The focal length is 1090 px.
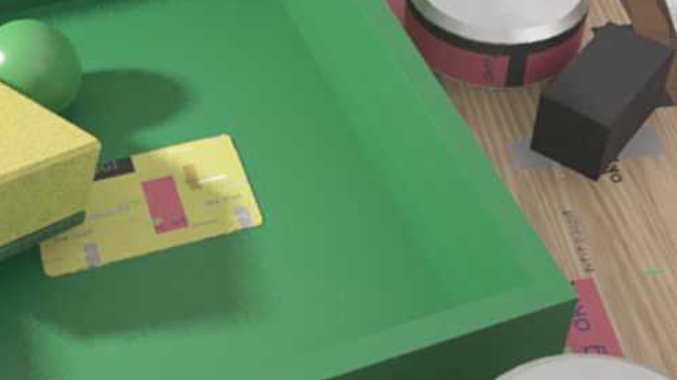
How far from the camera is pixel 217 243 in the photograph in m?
0.43

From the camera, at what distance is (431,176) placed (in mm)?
392

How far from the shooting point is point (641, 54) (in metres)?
0.46

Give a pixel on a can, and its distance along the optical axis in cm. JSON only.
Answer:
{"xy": [496, 8], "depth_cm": 48.0}

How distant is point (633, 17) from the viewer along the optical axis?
21.01 inches

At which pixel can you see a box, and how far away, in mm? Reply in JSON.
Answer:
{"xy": [600, 100], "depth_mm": 442}

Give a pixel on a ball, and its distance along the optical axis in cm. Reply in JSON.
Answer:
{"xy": [33, 62], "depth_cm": 44.6}

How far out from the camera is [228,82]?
49.4cm

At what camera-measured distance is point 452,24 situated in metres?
0.47

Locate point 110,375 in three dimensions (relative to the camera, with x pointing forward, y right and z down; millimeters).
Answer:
(388, -81, 66)

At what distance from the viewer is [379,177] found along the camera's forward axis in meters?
0.45

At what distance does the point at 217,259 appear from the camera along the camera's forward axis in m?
0.42
